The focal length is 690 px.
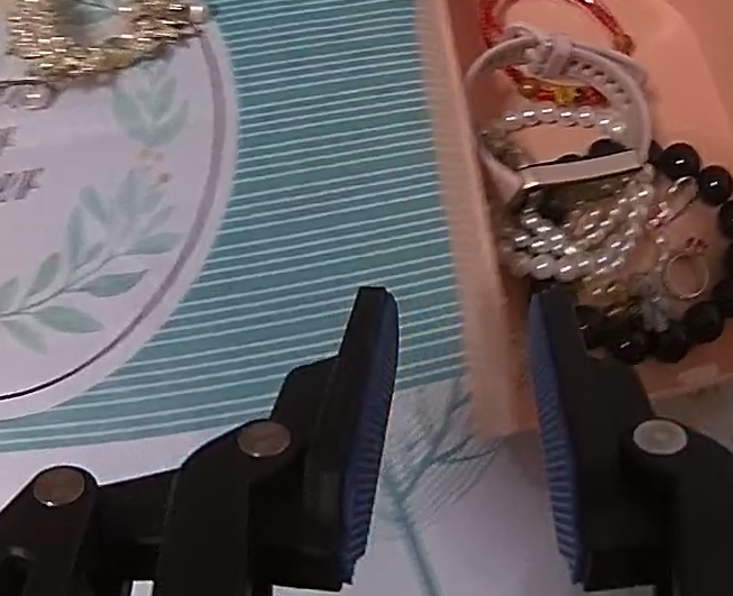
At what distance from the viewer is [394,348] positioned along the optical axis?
118mm

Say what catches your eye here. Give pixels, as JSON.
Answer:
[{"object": "gold necklace", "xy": [98, 15]}, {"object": "red cord bracelet", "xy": [552, 3]}, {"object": "black bead bracelet", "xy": [721, 245]}, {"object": "white band watch", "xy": [575, 110]}]

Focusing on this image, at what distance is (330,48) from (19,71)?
0.125 m

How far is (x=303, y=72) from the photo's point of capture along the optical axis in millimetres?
244

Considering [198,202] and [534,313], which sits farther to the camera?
[198,202]

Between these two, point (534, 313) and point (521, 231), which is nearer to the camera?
point (534, 313)

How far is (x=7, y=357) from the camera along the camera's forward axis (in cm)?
21.2

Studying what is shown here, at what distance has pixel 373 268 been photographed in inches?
8.95

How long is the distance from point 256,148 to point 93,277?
0.073 meters

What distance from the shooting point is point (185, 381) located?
215mm

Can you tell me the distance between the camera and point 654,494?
0.076 m

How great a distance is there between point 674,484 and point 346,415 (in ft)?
0.140

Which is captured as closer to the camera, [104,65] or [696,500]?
[696,500]

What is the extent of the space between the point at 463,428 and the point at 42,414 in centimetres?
13.5

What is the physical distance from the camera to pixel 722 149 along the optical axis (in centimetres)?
24.4

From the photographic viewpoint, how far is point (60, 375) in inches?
8.34

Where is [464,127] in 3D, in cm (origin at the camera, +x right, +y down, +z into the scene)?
(2.8, -4.8, 18.9)

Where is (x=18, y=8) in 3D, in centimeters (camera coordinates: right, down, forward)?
(-14.2, -10.3, 23.0)
